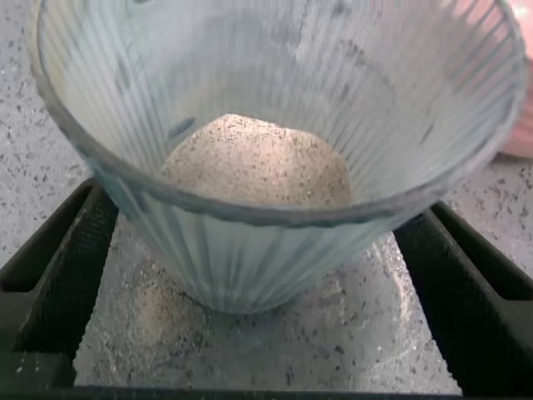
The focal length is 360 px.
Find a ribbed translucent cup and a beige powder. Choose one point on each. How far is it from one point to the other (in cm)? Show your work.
Ribbed translucent cup: pixel (441, 82), depth ≈ 8.4 cm
Beige powder: pixel (245, 161), depth ≈ 16.1 cm
Offset across the image ≈ 4.2 cm
Depth offset = 16.1 − 8.4 = 7.7 cm
Straight-line distance = √(offset across the image² + depth offset²) = √(4.2² + 7.7²) = 8.8 cm
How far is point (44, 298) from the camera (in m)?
0.074
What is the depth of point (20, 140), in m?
0.179
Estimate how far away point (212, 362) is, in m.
0.134
